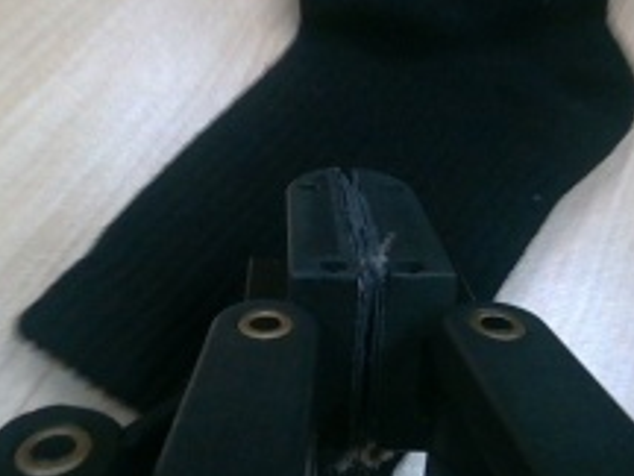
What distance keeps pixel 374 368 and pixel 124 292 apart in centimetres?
5.6

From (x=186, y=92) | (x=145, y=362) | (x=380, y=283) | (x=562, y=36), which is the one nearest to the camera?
(x=380, y=283)

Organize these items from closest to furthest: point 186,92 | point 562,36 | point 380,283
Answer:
point 380,283, point 186,92, point 562,36

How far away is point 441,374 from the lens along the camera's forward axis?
0.243 ft

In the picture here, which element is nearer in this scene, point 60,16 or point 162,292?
point 162,292

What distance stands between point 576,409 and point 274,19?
13.6 cm

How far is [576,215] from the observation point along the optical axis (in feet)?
0.504

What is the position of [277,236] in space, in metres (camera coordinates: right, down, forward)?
(-0.008, 0.000, 0.125)

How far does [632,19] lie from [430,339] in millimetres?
156

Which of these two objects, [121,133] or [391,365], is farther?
[121,133]

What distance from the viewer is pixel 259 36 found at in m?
0.165

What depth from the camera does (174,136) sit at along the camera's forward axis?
148 millimetres

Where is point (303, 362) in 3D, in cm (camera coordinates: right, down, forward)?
(-0.1, 1.3, 6.5)

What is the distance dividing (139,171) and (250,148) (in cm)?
2.6

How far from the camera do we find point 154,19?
163 millimetres

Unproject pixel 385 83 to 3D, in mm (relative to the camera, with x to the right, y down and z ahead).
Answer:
(16, -37, 152)

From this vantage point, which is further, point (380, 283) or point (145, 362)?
point (145, 362)

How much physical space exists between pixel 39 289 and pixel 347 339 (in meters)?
0.078

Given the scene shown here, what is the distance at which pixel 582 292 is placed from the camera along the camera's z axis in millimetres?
146

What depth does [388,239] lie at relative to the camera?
0.082m

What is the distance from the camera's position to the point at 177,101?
0.500 feet

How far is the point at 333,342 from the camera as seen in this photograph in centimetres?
7.9

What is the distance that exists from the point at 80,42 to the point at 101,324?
0.080m
